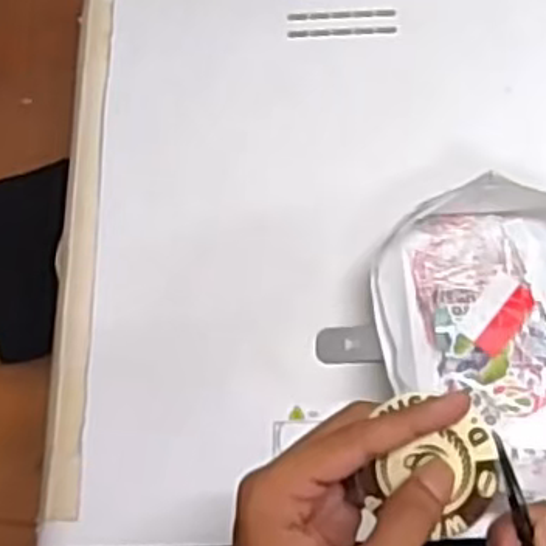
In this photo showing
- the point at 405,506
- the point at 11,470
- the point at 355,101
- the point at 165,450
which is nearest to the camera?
the point at 405,506

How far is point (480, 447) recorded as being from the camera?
382mm

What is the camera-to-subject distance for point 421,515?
36.5 centimetres

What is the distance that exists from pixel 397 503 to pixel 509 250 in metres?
0.277

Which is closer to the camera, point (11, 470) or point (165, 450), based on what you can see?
point (165, 450)

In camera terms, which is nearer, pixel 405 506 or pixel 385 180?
pixel 405 506

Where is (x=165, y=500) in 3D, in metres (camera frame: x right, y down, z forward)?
(-0.066, 0.140, 0.581)

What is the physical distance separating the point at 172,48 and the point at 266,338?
0.237m

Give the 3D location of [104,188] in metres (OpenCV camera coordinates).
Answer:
(-0.120, -0.061, 0.652)

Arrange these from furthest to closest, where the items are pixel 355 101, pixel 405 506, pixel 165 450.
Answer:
1. pixel 355 101
2. pixel 165 450
3. pixel 405 506

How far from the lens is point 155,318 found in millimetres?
620

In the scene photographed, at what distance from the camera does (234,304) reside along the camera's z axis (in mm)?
617

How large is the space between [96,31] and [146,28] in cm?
4.0

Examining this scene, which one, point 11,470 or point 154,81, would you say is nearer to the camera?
point 154,81

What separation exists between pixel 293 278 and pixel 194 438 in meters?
0.122

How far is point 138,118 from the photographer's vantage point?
66.4 cm

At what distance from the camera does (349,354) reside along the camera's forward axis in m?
0.597

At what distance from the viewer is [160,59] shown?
2.225 feet

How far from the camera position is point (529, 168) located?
2.052ft

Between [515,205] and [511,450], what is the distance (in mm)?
155

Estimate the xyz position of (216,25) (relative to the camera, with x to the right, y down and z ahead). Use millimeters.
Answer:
(-44, -191, 685)

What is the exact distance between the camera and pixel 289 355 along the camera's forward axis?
0.602 metres

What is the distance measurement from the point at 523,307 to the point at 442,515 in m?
0.236
